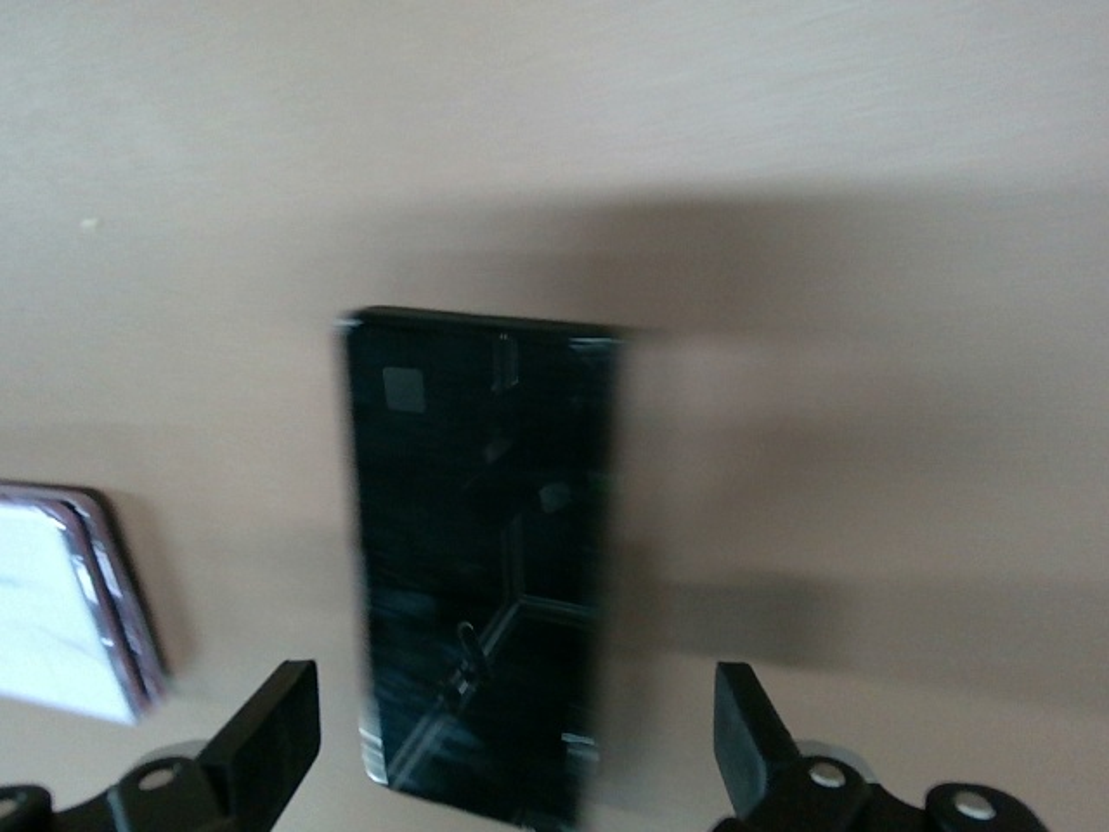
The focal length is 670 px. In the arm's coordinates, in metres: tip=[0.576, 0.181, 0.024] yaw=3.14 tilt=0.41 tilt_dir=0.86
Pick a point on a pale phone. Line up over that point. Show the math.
Pale phone: pixel (61, 607)
Where the gripper would land: (530, 650)
Error right in the image ≈ -0.171 m
Error up in the image ≈ -0.022 m (as if seen from straight overhead; perspective puts the point's pixel above the landing spot)
Image right, in the arm's axes = (cos(yaw), sin(yaw)) = (cos(3.14), sin(3.14)) = (-1.000, 0.002)
Image up, in the arm's axes = (-sin(yaw), cos(yaw)) = (-0.002, -1.000)
Move = error right × image right + error up × image up = -0.171 × (-1.000, 0.002) + (-0.022) × (-0.002, -1.000) = (0.171, 0.022) m
New position = tip + move = (0.576, 0.181) + (0.171, 0.022) = (0.747, 0.203) m
Distance to move = √(0.171² + 0.022²) = 0.172 m
Lined up before moving (within 0.02 m)? 0.172 ≥ 0.02, so no
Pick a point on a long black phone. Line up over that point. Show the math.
Long black phone: pixel (482, 562)
Where the gripper would land: (530, 650)
Error right in the image ≈ -0.012 m
Error up in the image ≈ 0.026 m
Image right, in the arm's axes = (cos(yaw), sin(yaw)) = (cos(3.14), sin(3.14)) = (-1.000, 0.002)
Image up, in the arm's axes = (-sin(yaw), cos(yaw)) = (-0.002, -1.000)
Move = error right × image right + error up × image up = -0.012 × (-1.000, 0.002) + 0.026 × (-0.002, -1.000) = (0.012, -0.026) m
New position = tip + move = (0.576, 0.181) + (0.012, -0.026) = (0.588, 0.155) m
Distance to move = √(0.012² + (-0.026)²) = 0.029 m
Lined up before moving (within 0.02 m)? 0.029 ≥ 0.02, so no
